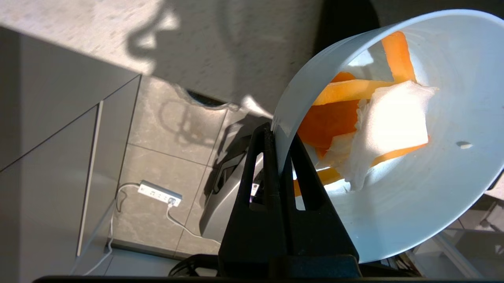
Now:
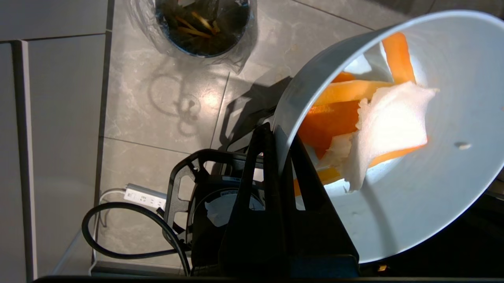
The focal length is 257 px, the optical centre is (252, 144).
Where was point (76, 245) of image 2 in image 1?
[101, 226]
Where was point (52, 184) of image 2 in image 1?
[97, 183]
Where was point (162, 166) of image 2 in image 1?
[170, 169]
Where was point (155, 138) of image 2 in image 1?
[167, 148]
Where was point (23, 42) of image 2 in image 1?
[101, 102]
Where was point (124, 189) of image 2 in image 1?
[138, 184]
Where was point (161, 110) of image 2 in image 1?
[173, 127]
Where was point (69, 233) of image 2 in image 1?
[99, 216]
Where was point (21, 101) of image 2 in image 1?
[94, 136]
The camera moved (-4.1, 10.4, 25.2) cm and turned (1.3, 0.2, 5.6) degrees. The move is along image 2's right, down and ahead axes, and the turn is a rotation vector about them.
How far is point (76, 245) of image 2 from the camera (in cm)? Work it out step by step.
In image 1: (101, 226)
Lens distortion: small
With the camera's turn undone = (101, 226) rotated by (-1.3, -0.2, -5.6) degrees = (108, 247)
Disparity in x = 108 − 76 = 32 px
Pixels from centre = 108 − 252 = -144 px
Depth = (focal length × move right − pixels from centre × move ahead) / disparity = (257 × (-4.1) − (-144) × 25.2) / 32 = (-1053.7 − (-3628.8)) / 32 = 2575.1 / 32 = 80.5 cm
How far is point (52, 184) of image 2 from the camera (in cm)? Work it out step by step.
In image 1: (97, 183)
Lens distortion: small
With the camera's turn undone = (97, 183) rotated by (-1.3, -0.2, -5.6) degrees = (100, 204)
Disparity in x = 100 − 52 = 48 px
Pixels from centre = 100 − 252 = -152 px
Depth = (focal length × move right − pixels from centre × move ahead) / disparity = (257 × (-4.1) − (-152) × 25.2) / 48 = (-1053.7 − (-3830.4)) / 48 = 2776.7 / 48 = 57.8 cm
